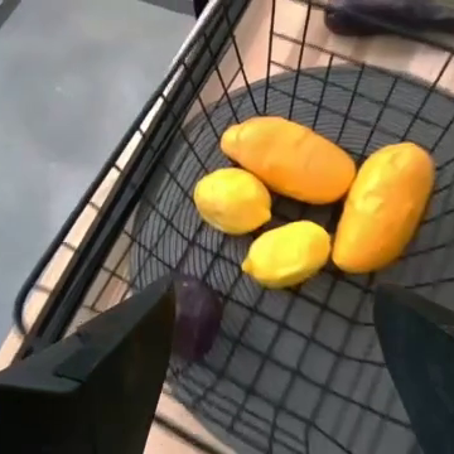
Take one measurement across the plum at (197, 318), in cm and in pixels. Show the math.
Real size ~ 5.6 cm
Edges: (196, 361), (199, 282)
Size in pixels = sqrt((199 - 196)**2 + (361 - 282)**2) = 79 px
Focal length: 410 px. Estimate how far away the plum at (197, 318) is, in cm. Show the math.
Distance = focal length * real size / size in pixels = 410 * 5.6 / 79 = 29.1 cm
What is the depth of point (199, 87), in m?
0.400
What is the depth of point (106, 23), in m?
1.576
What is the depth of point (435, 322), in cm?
8.1
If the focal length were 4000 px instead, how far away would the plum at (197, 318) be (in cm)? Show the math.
Distance = focal length * real size / size in pixels = 4000 * 5.6 / 79 = 283.5 cm
